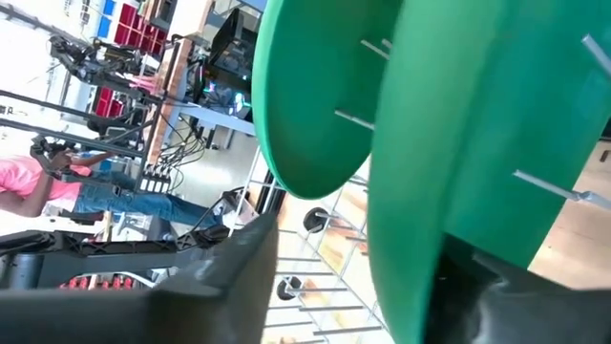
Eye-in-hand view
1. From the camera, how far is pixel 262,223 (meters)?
The camera is 0.09 m from pixel 262,223.
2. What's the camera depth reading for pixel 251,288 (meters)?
That's 0.08 m.
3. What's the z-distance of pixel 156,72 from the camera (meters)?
The depth is 2.15 m.
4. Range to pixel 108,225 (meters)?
Roughly 2.81 m from the viewpoint.
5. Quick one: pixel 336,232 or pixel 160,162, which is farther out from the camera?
It's pixel 160,162.
